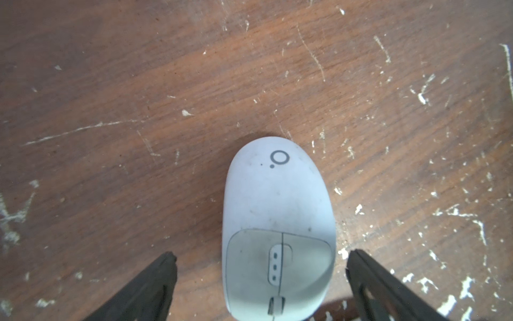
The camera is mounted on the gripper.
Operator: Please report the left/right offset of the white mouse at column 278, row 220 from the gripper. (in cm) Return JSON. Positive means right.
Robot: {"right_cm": 1.0}
